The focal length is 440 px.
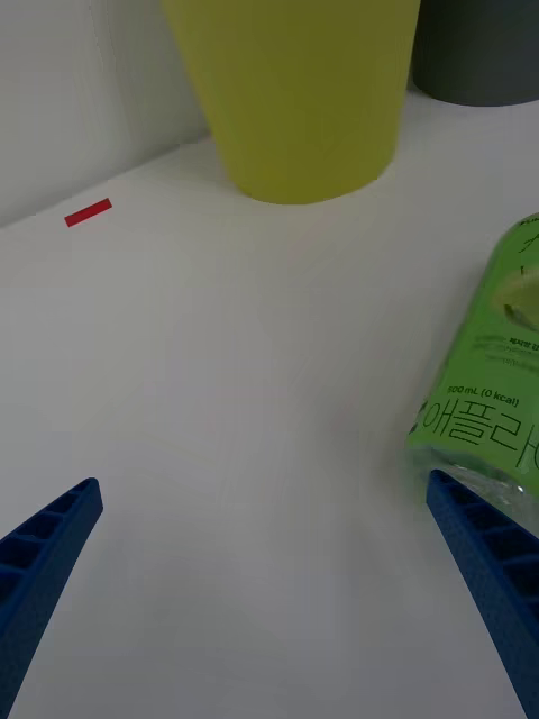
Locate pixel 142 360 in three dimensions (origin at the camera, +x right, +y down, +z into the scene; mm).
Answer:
(-86, -1, 301)

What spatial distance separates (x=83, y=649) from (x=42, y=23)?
43.2 centimetres

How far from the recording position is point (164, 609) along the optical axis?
21.1 centimetres

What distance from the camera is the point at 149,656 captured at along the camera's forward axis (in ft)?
0.661

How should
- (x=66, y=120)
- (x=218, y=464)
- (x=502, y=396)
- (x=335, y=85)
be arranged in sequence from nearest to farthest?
1. (x=502, y=396)
2. (x=218, y=464)
3. (x=335, y=85)
4. (x=66, y=120)

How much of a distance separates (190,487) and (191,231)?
0.219m

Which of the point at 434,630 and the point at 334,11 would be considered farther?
the point at 334,11

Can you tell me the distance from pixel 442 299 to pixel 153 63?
0.333 m

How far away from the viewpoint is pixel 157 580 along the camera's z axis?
0.720 feet

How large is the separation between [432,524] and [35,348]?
0.290 meters

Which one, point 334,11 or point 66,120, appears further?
point 66,120

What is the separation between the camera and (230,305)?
31.5 centimetres

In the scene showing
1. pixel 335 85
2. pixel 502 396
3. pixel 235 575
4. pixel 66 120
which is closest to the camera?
pixel 502 396

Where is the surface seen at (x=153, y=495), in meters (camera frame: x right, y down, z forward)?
(-0.064, 0.075, 0.245)

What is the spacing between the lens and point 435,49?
1.266ft

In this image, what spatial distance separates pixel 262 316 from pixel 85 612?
19.8 centimetres

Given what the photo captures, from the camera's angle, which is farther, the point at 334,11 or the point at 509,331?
the point at 334,11

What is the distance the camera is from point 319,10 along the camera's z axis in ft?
0.818

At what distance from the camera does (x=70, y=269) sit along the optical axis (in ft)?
1.215

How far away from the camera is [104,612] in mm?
215

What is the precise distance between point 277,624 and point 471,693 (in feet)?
0.268

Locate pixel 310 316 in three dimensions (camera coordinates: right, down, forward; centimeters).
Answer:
(2.9, -3.1, 29.6)

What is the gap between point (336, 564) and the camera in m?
0.209
